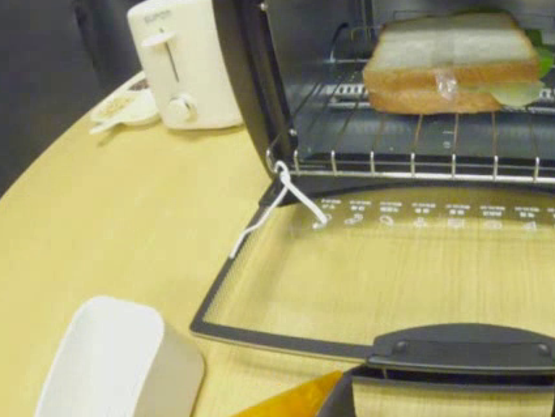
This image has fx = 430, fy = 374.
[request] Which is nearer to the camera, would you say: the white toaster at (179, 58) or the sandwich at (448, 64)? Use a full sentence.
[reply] Between the white toaster at (179, 58) and the sandwich at (448, 64), the one more in the foreground is the sandwich.
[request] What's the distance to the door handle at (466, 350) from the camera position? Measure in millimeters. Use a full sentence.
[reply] In camera coordinates, the door handle at (466, 350) has a depth of 146 mm.
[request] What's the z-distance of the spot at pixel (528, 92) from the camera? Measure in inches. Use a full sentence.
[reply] Seen from the camera, the spot at pixel (528, 92) lies at a depth of 7.6 in.
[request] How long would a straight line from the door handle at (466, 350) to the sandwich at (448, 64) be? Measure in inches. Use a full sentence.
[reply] The vector from the door handle at (466, 350) to the sandwich at (448, 64) has a length of 6.6 in.
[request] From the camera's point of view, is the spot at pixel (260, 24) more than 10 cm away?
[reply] yes
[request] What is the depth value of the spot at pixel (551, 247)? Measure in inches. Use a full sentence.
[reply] The camera sees the spot at pixel (551, 247) at a depth of 8.2 in.
